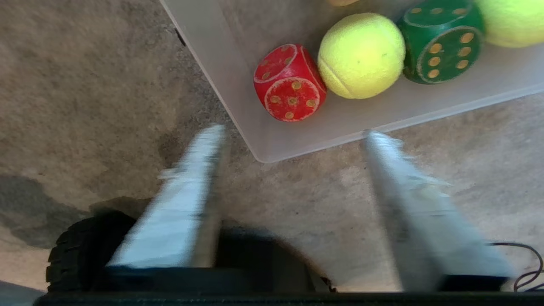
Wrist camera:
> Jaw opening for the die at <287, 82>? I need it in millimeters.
~53 millimeters.
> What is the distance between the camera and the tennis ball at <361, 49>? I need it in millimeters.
~199 millimeters.
